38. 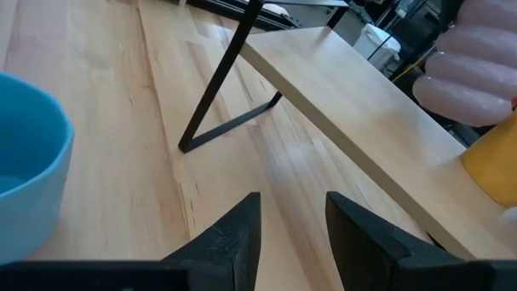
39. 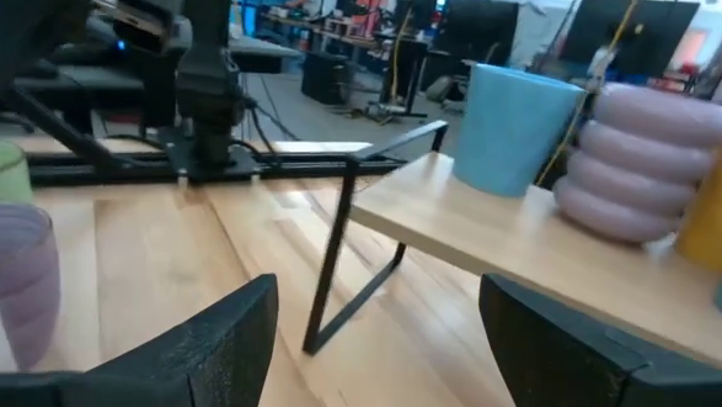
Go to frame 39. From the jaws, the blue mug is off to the right as seen in the photo.
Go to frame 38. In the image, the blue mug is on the left.
